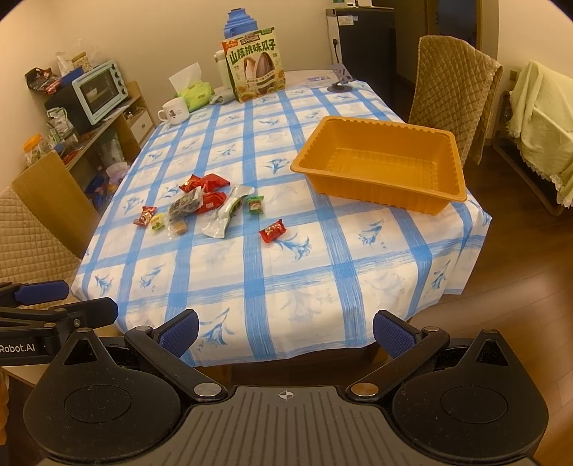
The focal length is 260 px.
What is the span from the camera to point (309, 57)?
4.239ft

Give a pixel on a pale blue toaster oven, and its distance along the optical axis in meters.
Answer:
[96,93], 1.040 meters

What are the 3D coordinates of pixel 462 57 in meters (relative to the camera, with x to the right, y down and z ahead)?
(0.646, -0.690, 0.625)

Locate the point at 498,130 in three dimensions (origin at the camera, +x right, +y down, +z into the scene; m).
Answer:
(1.780, -0.981, 1.544)

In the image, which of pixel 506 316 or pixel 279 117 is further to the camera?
pixel 506 316

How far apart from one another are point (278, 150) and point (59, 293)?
51.2 centimetres

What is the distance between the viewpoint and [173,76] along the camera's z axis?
79.5 cm

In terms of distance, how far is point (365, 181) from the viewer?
36.7 centimetres

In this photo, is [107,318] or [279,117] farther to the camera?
[279,117]

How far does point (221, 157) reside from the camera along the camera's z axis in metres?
0.61

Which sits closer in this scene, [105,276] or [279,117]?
[105,276]

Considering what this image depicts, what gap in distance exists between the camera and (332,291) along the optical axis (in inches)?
13.35

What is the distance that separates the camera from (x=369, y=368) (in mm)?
908

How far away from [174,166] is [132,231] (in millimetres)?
222

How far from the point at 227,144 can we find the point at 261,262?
40.0 cm

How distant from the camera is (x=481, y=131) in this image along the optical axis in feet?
2.46

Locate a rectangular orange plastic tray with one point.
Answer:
(385, 172)

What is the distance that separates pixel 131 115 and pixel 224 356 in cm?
164.5

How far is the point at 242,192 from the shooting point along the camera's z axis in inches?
18.31
